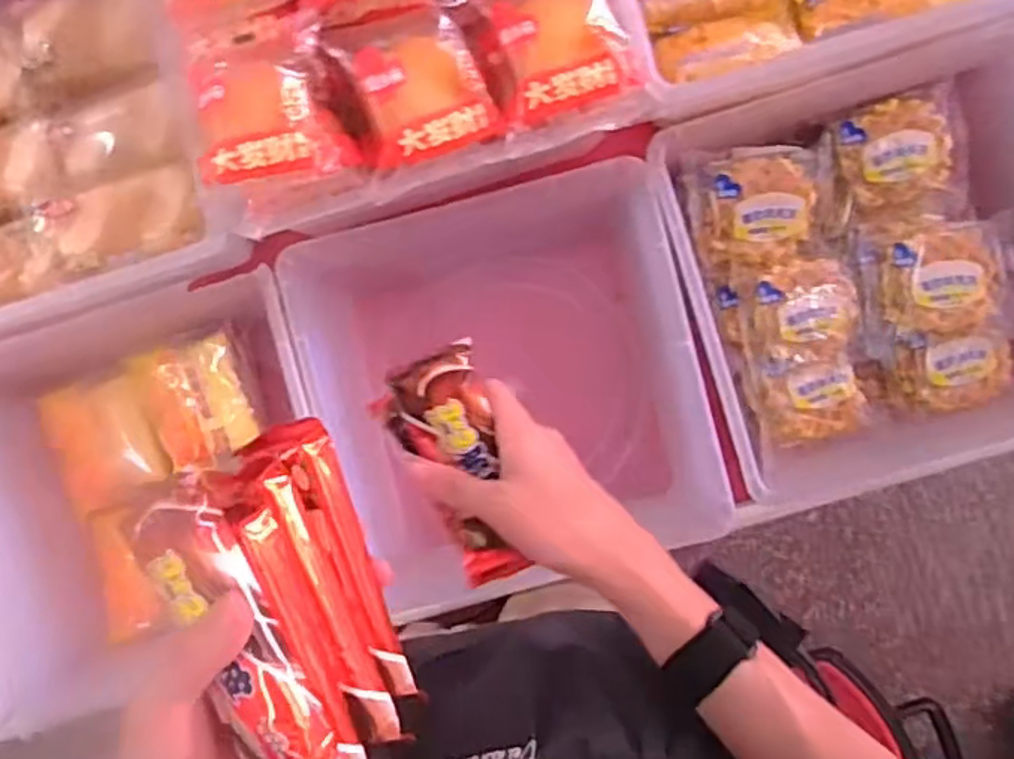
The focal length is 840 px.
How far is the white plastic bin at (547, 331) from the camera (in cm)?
72.0
